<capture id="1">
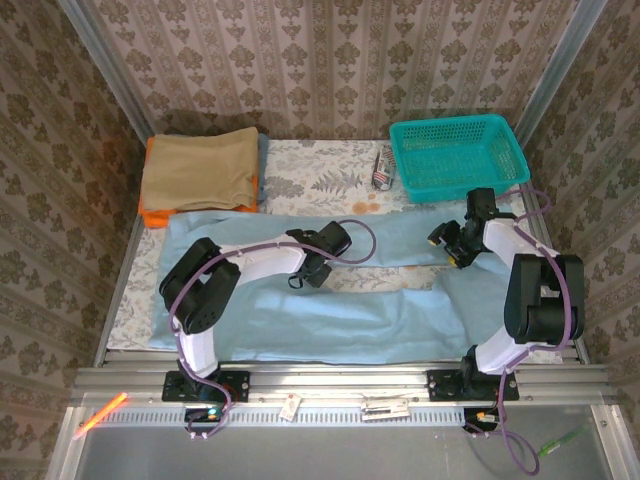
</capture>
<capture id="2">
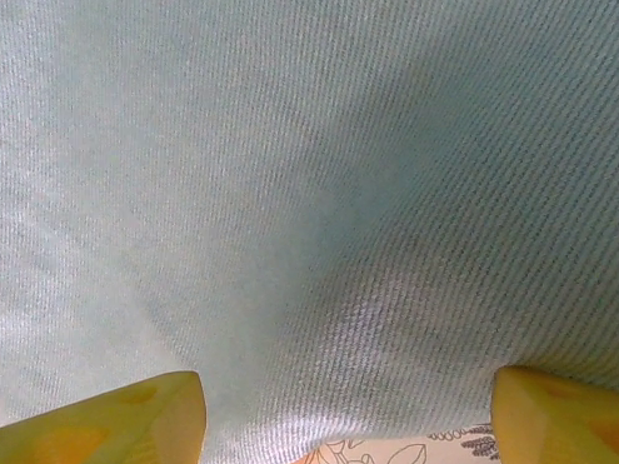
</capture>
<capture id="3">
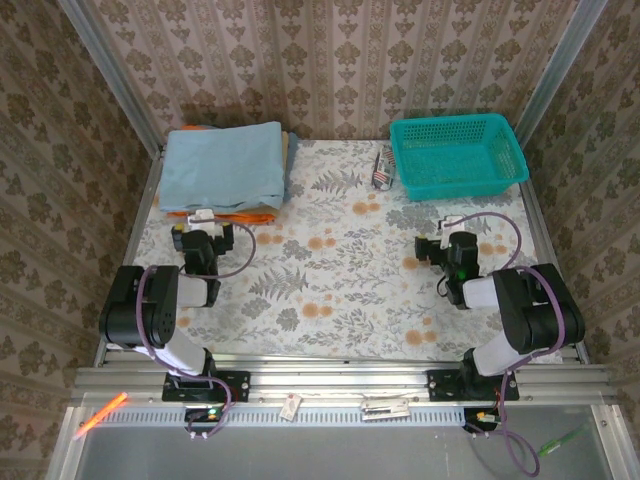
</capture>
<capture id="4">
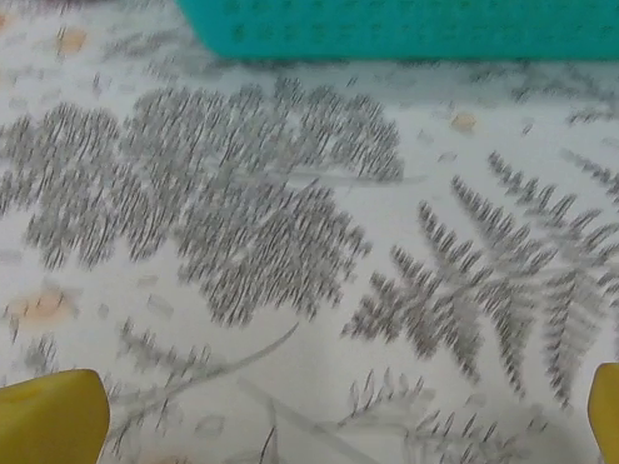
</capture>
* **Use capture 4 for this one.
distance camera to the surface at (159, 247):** 16.1 cm
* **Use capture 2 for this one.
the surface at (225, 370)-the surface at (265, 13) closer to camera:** the surface at (265, 13)
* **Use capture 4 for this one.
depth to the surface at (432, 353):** 14.0 cm
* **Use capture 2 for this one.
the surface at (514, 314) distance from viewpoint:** 8.7 cm
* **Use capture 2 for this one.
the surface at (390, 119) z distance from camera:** 10.3 cm
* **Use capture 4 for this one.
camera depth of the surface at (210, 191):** 17.2 cm
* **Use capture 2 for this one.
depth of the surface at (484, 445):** 13.1 cm
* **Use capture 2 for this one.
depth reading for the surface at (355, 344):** 10.5 cm
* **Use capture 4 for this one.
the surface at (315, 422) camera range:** 13.1 cm
